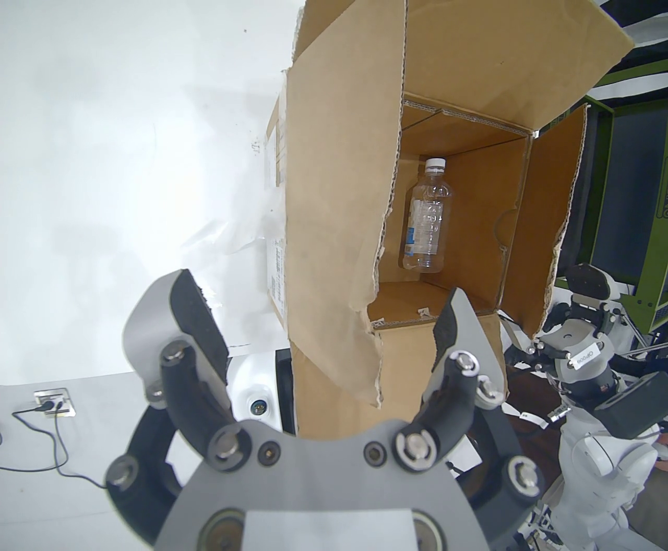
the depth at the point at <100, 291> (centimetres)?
It's roughly 31.6 centimetres from the lens.

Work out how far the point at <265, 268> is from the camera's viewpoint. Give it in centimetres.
Somewhere near 38.5 centimetres.

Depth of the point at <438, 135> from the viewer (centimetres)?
Maybe 28.6 centimetres.

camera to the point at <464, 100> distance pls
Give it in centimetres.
Around 22.2 centimetres.

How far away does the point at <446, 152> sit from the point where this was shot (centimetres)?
Depth: 34.0 centimetres.

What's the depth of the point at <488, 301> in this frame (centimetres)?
It's roughly 32.3 centimetres from the lens.

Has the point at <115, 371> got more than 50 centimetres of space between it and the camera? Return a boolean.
False

